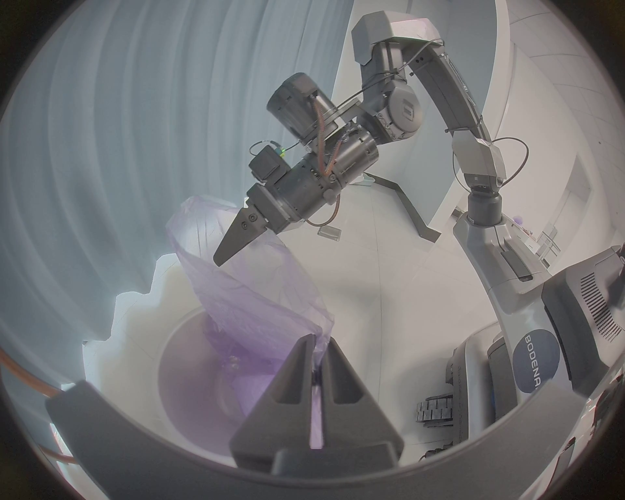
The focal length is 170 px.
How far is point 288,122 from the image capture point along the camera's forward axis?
5.90 inches

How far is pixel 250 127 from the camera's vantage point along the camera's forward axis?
2.058 feet

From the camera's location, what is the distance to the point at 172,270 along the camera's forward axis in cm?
51.6

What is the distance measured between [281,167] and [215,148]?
543mm

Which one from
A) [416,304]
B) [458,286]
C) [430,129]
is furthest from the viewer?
[430,129]

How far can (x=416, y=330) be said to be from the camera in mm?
517

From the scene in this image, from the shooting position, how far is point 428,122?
44.67 inches

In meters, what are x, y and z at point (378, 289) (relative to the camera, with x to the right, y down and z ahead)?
(0.262, 0.157, 0.639)

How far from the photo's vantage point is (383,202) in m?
1.402

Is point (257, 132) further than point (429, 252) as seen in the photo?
No

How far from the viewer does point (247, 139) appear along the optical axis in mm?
649

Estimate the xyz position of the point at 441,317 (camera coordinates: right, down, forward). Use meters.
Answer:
(0.538, 0.283, 0.568)

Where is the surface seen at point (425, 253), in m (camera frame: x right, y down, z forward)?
(0.697, 0.018, 0.916)

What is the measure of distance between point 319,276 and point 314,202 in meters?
0.489

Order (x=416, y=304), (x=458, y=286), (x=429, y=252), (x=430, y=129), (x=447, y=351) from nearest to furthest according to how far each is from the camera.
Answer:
1. (x=447, y=351)
2. (x=416, y=304)
3. (x=458, y=286)
4. (x=429, y=252)
5. (x=430, y=129)

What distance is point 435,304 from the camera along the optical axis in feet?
2.036

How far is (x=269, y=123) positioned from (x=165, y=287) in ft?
2.905

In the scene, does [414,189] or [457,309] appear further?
[414,189]

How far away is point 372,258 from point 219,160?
79.1cm

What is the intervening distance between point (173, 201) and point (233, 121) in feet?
1.279

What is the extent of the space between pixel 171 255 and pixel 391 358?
82.7 cm

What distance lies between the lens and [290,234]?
795mm

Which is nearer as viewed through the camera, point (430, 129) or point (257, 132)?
point (257, 132)
